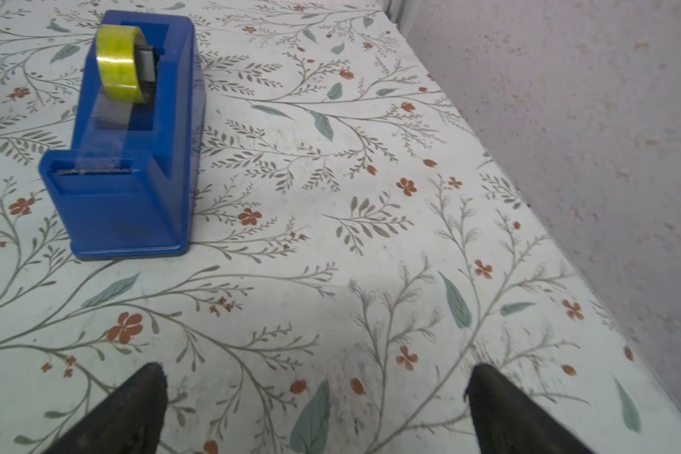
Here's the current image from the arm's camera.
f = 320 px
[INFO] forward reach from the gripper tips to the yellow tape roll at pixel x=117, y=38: 5.3 inches.
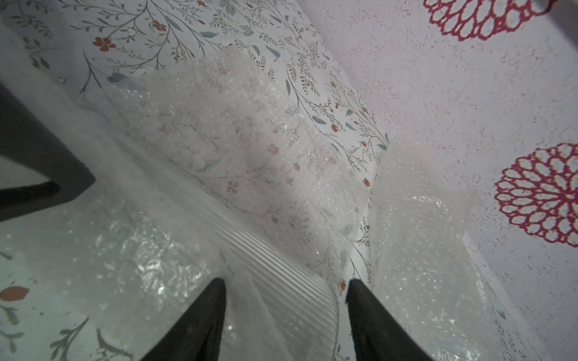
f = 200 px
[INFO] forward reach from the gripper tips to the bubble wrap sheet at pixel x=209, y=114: 7.5 inches.
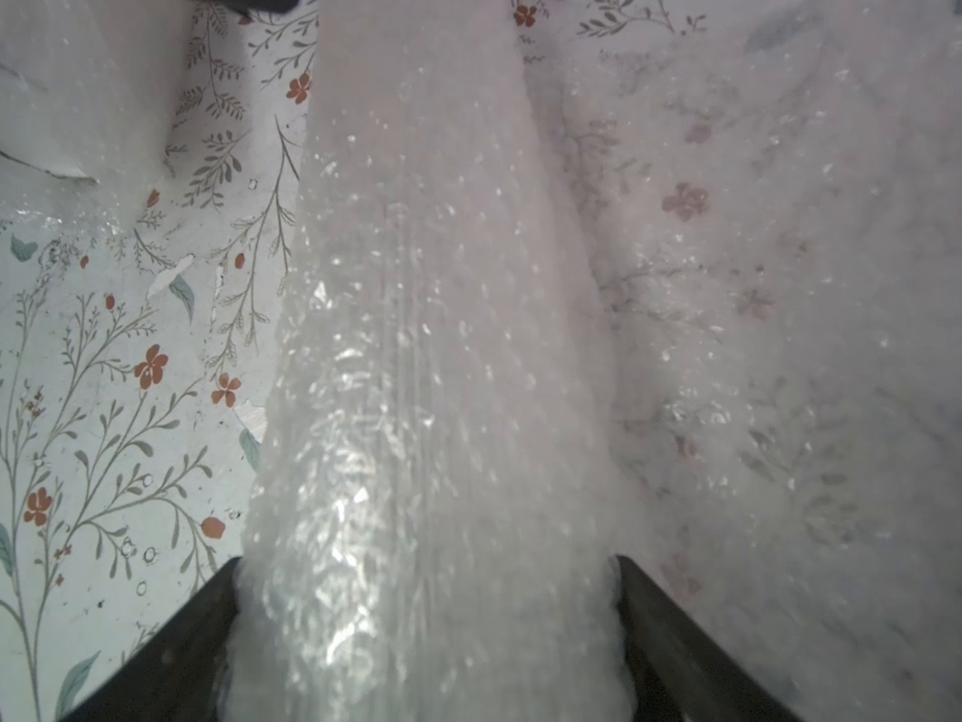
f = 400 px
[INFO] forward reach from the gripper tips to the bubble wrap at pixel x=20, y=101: 5.8 inches.
